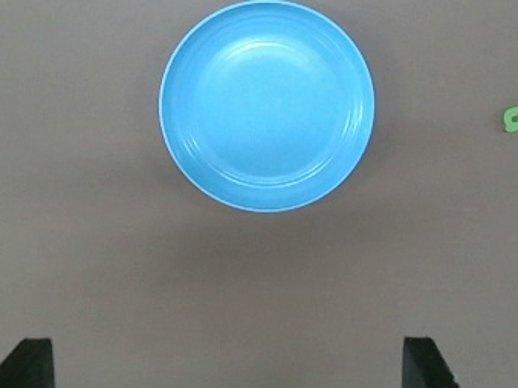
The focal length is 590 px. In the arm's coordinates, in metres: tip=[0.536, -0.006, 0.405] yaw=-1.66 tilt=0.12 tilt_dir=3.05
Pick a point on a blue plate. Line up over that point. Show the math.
Blue plate: at (268, 93)
Spot straight below the gripper: (256, 104)
Offset right in the picture ≈ 0.011 m
Offset up in the picture ≈ 0.010 m
Picture right, in the arm's axes = (cos(yaw), sin(yaw)) = (cos(-1.66), sin(-1.66)) = (-0.089, -0.996)
Picture up, in the arm's axes = (-sin(yaw), cos(yaw)) = (0.996, -0.089)
Move = offset right × picture right + offset up × picture up = 0.011 × (-0.089, -0.996) + 0.010 × (0.996, -0.089) = (0.009, -0.012) m
Goal = tip + move = (0.536, -0.006) + (0.009, -0.012) = (0.545, -0.018) m
Length of the move = √(0.009² + (-0.012)²) = 0.015 m
Lined up before moving (within 0.02 m)? 0.015 < 0.02, so yes
